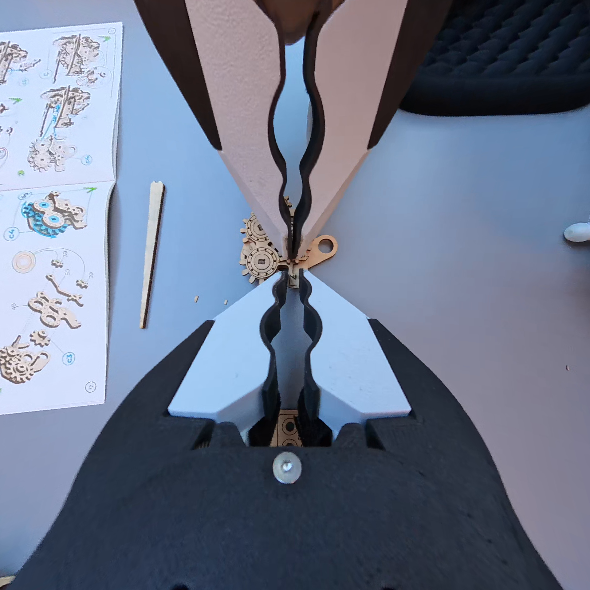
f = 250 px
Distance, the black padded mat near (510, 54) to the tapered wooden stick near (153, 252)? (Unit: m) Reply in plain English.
It comes to 0.291 metres.
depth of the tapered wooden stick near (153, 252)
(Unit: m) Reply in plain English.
It's roughly 0.167 metres from the lens.
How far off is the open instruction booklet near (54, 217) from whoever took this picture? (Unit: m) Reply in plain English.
Somewhere near 0.168 metres.
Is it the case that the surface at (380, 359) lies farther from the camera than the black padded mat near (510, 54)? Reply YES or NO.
NO
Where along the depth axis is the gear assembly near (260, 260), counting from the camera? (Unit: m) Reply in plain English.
Its depth is about 0.162 metres.
